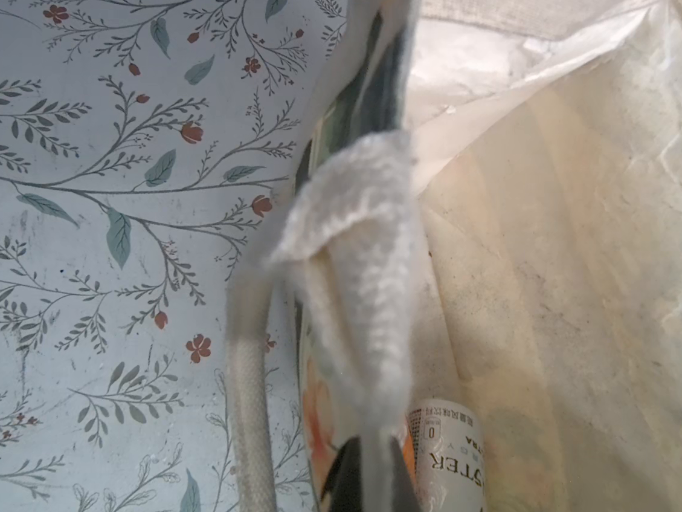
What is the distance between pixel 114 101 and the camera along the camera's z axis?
1.011ft

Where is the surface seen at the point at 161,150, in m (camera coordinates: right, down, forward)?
(-0.132, -0.074, 0.309)

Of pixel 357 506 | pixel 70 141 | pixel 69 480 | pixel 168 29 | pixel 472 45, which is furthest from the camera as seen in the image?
pixel 168 29

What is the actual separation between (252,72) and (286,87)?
29 millimetres

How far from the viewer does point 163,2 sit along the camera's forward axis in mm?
327

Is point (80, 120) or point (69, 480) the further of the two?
point (80, 120)

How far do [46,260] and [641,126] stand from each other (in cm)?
33.4

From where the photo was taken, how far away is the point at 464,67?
106mm

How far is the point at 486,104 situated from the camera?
0.130 metres

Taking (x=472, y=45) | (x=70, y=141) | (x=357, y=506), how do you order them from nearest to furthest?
(x=357, y=506)
(x=472, y=45)
(x=70, y=141)

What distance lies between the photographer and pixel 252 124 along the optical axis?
1.071 ft

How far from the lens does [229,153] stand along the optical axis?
319mm

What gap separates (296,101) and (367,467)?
0.306 m

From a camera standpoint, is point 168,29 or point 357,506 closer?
point 357,506

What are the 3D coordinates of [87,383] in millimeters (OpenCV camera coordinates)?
(-161, 75, 278)

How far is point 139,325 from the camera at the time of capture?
0.289 metres

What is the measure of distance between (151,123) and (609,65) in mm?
299

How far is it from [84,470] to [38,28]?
28.8 centimetres

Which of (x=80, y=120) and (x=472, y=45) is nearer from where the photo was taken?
(x=472, y=45)

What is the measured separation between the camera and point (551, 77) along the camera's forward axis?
0.400ft

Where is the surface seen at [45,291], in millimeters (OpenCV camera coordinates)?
(-191, 20, 281)

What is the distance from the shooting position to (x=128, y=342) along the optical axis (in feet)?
0.938
